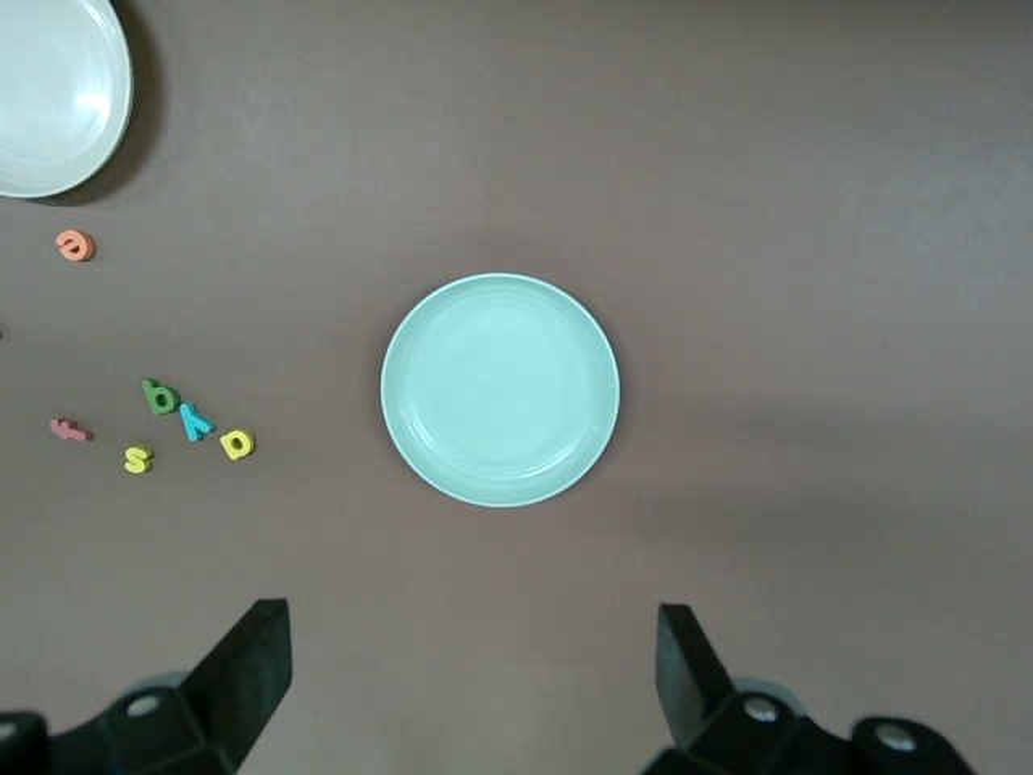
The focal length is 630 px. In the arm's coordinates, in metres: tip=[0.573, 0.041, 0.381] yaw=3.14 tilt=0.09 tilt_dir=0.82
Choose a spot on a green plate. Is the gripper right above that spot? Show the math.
Green plate: at (501, 383)
Spot straight below the gripper: (529, 380)
Error right in the image: about -0.024 m
Error up in the image: about -0.002 m
Image right, in the arm's axes = (cos(yaw), sin(yaw)) = (cos(3.14), sin(3.14)) = (-1.000, 0.002)
Image up, in the arm's axes = (-sin(yaw), cos(yaw)) = (-0.002, -1.000)
Move = error right * image right + error up * image up = -0.024 * (-1.000, 0.002) + (-0.002) * (-0.002, -1.000) = (0.024, 0.002) m
New position = tip + move = (0.573, 0.041) + (0.024, 0.002) = (0.597, 0.043) m
Distance to move = sqrt(0.024^2 + 0.002^2) = 0.024 m
Lined up (within 0.02 m)? 0.024 >= 0.02, so no
